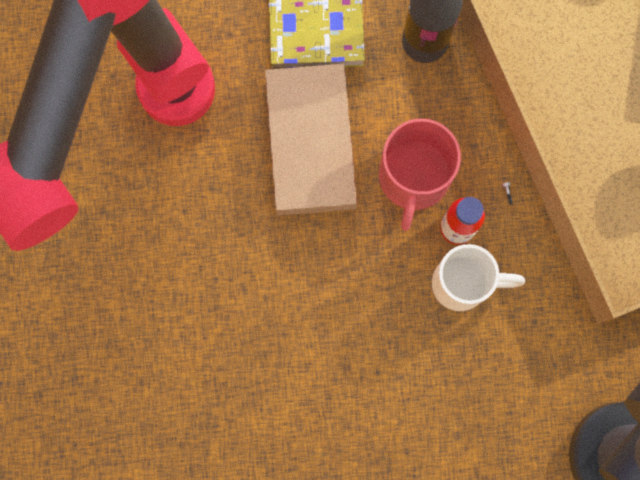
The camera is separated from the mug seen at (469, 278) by 135 centimetres.
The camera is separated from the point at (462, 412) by 133 centimetres.
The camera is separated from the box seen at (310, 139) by 135 centimetres.
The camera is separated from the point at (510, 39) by 141 centimetres.
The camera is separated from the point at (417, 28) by 130 centimetres.
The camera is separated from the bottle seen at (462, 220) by 125 centimetres.
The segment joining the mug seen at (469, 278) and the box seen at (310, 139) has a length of 26 centimetres.
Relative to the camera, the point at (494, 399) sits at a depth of 134 centimetres.
